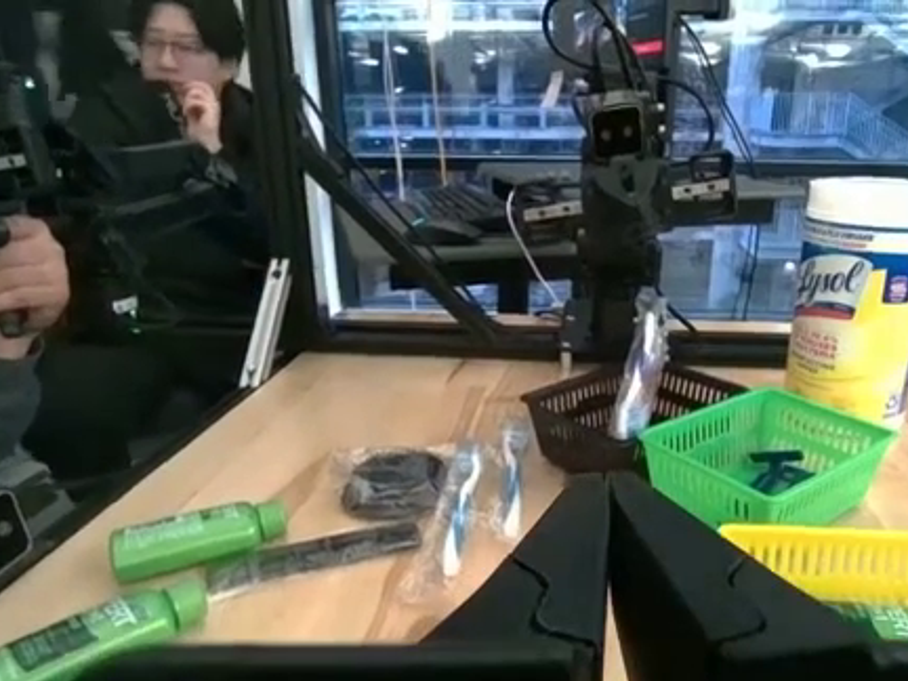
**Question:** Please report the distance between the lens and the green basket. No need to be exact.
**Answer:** 43 cm

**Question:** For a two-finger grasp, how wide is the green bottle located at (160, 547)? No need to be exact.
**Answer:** 3 cm

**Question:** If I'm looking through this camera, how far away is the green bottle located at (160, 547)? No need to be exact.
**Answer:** 40 cm

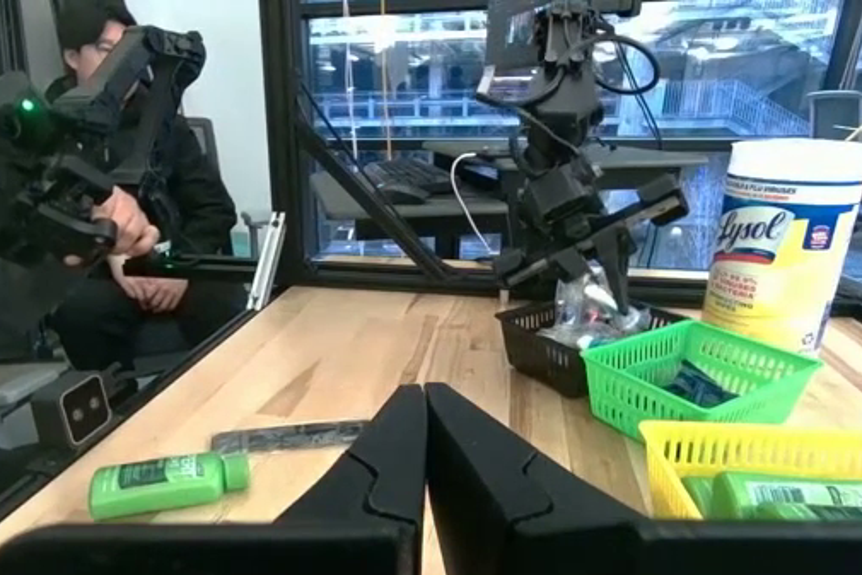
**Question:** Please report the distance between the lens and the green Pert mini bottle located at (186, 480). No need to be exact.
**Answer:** 36 cm

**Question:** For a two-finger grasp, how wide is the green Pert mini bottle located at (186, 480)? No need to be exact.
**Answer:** 3 cm

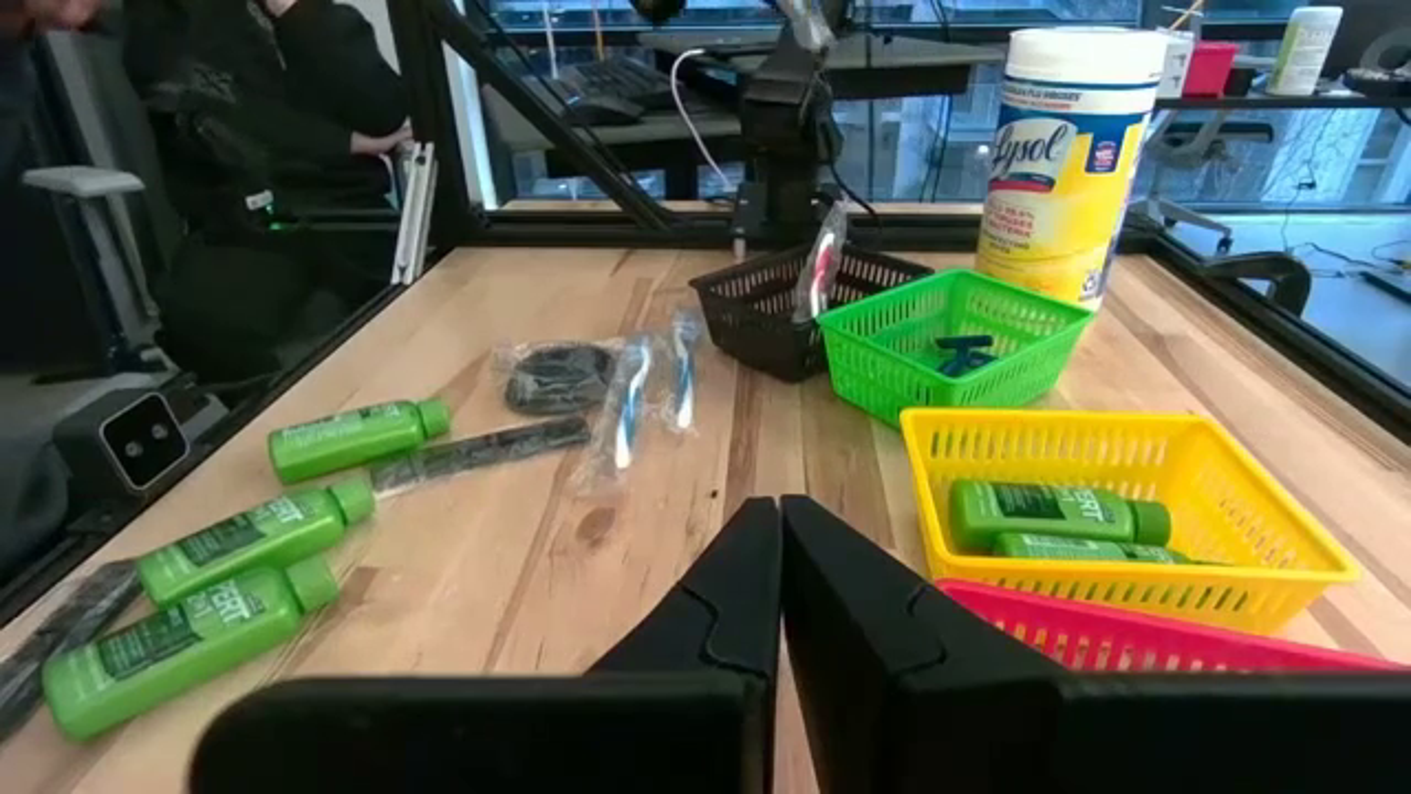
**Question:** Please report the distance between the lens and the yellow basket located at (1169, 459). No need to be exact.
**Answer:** 36 cm

